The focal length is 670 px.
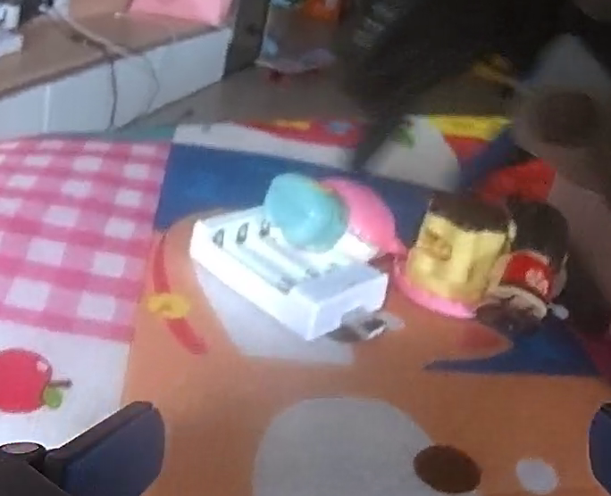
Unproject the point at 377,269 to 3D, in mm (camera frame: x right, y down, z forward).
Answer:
(33, 10, 305)

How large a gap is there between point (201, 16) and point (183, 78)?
0.278 m

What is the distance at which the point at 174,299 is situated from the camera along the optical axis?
0.266 metres

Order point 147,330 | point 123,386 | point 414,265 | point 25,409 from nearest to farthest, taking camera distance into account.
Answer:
1. point 25,409
2. point 123,386
3. point 147,330
4. point 414,265

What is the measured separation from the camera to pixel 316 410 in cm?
22.4

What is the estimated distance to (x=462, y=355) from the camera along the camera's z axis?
0.269 metres

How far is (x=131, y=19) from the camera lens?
6.694ft

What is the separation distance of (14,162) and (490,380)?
26.6cm

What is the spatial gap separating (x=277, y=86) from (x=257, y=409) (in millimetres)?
2409

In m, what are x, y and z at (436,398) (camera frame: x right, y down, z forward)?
(0.048, 0.056, 0.242)

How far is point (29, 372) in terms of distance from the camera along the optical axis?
20.9cm

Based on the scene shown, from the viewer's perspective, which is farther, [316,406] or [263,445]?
[316,406]

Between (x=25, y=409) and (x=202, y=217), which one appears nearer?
(x=25, y=409)

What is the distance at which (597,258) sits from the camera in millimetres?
327

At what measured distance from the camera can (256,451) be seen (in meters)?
0.202

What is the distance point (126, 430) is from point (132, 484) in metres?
0.011

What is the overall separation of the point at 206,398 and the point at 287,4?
9.469 ft

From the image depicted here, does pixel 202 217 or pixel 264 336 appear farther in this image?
pixel 202 217

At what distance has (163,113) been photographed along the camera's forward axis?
1989 millimetres

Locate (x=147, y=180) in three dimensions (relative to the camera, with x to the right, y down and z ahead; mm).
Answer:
(-84, -36, 349)

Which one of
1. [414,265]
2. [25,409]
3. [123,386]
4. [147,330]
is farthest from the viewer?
[414,265]

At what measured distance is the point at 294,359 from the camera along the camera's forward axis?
0.248 m

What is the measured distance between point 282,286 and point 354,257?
0.038 meters
